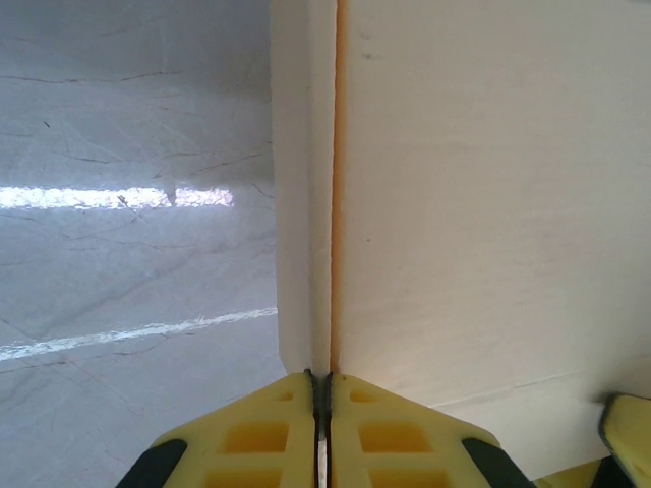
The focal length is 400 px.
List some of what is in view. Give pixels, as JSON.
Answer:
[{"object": "paper box", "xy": [468, 203]}]

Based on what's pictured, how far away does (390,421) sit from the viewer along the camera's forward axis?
0.225 feet

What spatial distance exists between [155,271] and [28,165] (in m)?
0.06

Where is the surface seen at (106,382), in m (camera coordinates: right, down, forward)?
(-0.095, 0.061, 0.176)

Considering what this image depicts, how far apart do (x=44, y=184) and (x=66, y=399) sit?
0.10m

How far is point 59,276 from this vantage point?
13.6 cm

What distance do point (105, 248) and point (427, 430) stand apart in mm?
122

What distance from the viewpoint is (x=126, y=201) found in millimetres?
132

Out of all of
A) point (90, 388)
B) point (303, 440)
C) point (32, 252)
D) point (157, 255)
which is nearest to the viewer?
point (303, 440)

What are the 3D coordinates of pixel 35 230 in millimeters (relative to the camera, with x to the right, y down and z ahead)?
(-89, -5, 124)

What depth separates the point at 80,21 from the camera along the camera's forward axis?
99mm

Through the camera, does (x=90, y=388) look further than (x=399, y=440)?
Yes

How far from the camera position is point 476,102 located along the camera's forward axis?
122 mm

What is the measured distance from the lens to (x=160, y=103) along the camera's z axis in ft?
0.39

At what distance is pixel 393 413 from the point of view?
70 millimetres

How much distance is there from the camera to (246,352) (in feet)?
0.69

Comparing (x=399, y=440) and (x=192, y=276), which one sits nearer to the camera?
(x=399, y=440)
